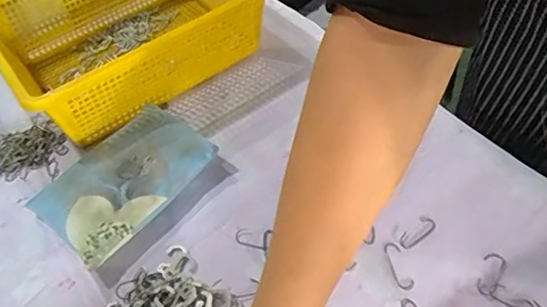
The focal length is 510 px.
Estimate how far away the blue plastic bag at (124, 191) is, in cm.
50.7
